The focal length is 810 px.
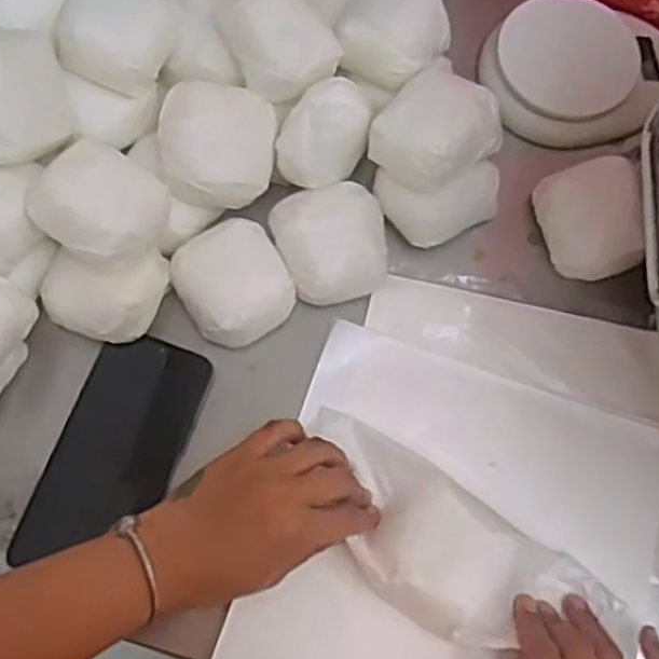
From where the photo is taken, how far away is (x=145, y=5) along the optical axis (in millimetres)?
537

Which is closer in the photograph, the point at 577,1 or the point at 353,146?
the point at 353,146

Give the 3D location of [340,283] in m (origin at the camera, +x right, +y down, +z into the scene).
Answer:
(0.007, -0.032, 0.550)

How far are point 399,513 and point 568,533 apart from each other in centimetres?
11.8

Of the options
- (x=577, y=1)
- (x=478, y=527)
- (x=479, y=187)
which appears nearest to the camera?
(x=478, y=527)

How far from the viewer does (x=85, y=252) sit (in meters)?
0.514

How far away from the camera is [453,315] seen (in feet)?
1.930

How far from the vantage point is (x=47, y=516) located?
53.0cm

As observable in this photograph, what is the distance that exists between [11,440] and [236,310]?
0.178 metres

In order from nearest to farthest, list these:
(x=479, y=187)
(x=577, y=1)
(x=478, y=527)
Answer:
1. (x=478, y=527)
2. (x=479, y=187)
3. (x=577, y=1)

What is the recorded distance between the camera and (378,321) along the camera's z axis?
58.4 cm

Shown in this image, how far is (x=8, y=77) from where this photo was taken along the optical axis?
480 millimetres

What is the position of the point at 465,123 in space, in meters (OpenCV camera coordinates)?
(0.090, -0.136, 0.535)

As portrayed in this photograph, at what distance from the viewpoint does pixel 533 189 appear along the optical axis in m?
0.612

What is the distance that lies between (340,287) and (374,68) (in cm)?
16.3

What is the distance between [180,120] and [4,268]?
15.4 cm

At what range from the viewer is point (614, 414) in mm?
577

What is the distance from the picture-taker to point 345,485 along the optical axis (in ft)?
1.659

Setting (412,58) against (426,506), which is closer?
(426,506)

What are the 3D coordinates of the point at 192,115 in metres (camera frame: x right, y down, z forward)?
(-0.093, -0.144, 0.540)

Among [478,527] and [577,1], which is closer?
[478,527]

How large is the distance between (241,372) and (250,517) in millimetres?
123

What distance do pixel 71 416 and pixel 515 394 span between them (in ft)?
1.008
